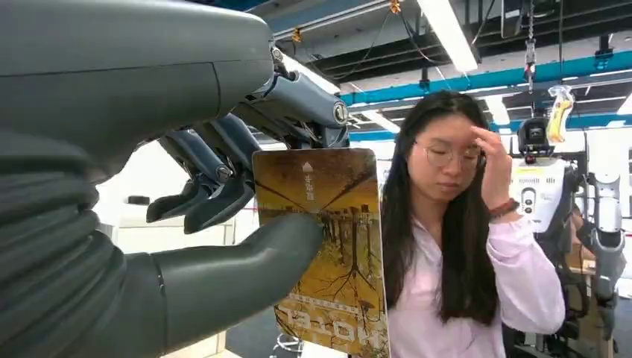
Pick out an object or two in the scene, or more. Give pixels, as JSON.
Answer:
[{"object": "yellow-brown tree-printed card", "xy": [327, 245]}]

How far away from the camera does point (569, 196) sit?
1.453m

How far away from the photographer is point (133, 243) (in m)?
0.481

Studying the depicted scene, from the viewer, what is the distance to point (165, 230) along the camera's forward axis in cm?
51.5
